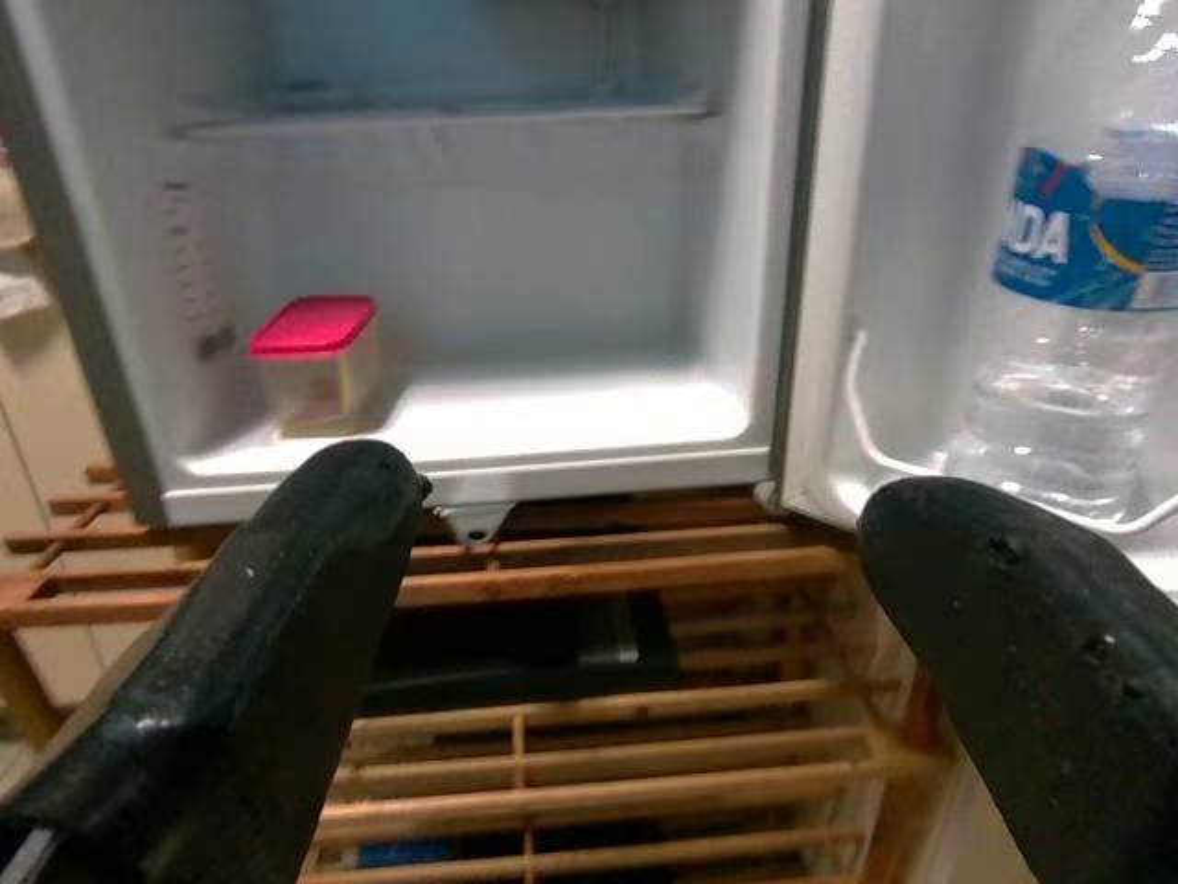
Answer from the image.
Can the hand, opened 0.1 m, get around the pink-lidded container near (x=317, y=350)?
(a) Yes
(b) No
(a)
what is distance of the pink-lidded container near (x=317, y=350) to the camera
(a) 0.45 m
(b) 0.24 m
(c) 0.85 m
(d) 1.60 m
(a)
